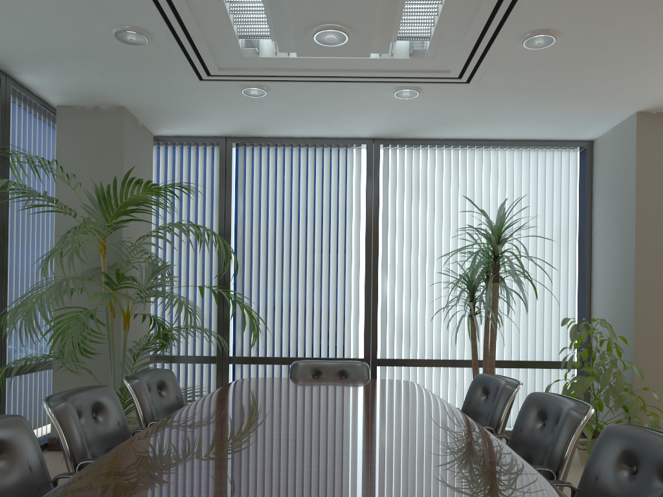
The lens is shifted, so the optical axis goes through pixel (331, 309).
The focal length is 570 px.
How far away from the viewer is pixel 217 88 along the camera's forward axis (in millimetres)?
4591

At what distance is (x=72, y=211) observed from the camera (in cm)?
396

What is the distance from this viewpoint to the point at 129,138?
16.9 ft

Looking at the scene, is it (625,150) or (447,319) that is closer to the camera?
(625,150)

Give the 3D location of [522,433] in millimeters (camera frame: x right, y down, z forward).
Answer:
(970, 633, 2896)

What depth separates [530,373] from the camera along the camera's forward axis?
19.5ft

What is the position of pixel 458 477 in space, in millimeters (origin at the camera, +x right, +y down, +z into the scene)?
(388, 518, 1751)

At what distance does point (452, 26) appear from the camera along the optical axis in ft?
11.7

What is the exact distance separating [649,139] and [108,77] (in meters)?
4.54

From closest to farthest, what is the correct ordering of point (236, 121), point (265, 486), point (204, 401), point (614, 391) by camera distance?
point (265, 486) → point (204, 401) → point (614, 391) → point (236, 121)

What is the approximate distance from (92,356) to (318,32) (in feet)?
11.0

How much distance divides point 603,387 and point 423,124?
2.83 m

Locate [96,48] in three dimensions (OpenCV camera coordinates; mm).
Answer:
(-1613, -1790, 3924)

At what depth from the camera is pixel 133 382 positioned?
3.33 meters

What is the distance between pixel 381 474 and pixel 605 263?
4.62 metres

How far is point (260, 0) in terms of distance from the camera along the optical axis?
3.32m

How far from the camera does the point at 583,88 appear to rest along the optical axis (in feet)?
14.7

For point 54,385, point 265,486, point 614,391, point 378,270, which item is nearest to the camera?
point 265,486

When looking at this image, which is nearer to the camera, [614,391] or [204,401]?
[204,401]

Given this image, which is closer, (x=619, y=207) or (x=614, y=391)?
(x=614, y=391)

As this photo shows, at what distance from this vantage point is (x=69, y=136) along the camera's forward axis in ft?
16.5

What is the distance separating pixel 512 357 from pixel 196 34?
4.24 metres

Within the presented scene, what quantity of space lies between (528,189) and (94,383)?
4636 mm
